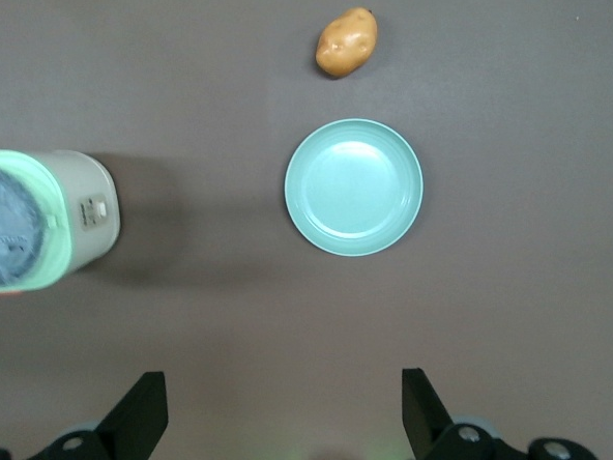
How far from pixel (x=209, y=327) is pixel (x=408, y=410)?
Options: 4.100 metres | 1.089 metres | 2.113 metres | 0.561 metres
0.561 metres
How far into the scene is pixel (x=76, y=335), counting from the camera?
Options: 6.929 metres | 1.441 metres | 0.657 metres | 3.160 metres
0.657 metres
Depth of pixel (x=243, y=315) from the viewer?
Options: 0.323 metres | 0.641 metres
0.641 metres
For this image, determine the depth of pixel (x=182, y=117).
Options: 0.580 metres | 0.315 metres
0.580 metres
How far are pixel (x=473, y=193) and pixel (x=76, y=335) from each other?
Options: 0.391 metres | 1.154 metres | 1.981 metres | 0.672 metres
0.672 metres
